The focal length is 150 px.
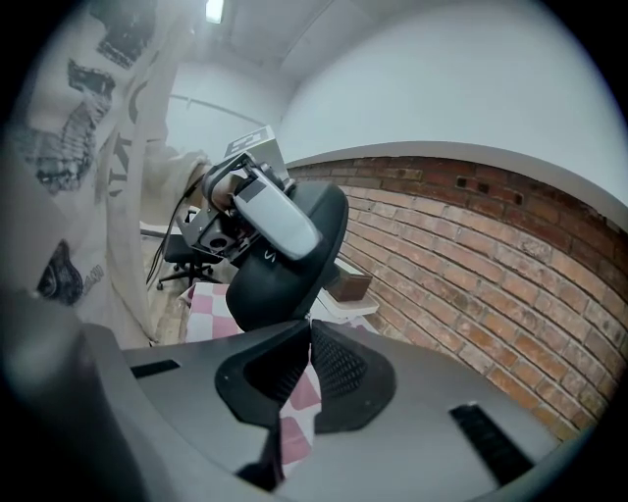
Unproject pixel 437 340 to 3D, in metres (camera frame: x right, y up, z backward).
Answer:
(0.384, -0.286, -0.342)

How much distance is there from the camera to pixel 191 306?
33.0 cm

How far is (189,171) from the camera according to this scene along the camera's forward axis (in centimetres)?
14.2

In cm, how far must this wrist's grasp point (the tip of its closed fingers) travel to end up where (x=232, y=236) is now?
11.1

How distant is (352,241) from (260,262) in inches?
25.11

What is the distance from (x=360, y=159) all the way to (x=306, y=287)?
0.855m

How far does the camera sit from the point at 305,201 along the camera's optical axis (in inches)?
4.93

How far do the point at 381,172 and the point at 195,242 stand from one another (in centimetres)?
74.1

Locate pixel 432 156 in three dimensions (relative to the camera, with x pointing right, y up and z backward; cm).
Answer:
(41.5, 32.9, -38.9)

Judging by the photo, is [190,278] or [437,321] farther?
[190,278]

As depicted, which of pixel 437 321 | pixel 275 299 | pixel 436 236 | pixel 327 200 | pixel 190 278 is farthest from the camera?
pixel 190 278

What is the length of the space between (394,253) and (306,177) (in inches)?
39.11

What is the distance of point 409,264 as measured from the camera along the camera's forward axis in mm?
471

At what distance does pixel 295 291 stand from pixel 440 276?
0.500 meters

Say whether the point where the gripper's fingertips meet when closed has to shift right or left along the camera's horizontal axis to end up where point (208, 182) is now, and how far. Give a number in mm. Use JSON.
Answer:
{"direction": "left", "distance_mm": 88}

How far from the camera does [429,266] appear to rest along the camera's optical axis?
16.34 inches

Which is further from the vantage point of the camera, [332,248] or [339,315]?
[339,315]

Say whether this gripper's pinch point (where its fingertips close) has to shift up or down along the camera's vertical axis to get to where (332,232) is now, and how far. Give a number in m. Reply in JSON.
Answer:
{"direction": "up", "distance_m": 0.066}

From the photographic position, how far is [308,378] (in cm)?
28.9

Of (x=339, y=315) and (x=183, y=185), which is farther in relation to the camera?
(x=339, y=315)

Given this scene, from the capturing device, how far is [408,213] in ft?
1.631

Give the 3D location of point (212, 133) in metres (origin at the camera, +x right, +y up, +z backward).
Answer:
(-1.438, 1.637, -1.527)

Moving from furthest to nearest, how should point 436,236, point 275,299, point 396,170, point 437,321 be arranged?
point 396,170 > point 436,236 > point 437,321 > point 275,299

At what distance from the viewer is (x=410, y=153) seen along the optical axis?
1.453ft

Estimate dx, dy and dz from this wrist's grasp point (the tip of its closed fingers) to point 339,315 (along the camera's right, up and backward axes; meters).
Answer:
(0.077, -0.135, -0.294)

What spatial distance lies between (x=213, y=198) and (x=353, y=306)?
0.454 meters

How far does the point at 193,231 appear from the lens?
12.8 centimetres
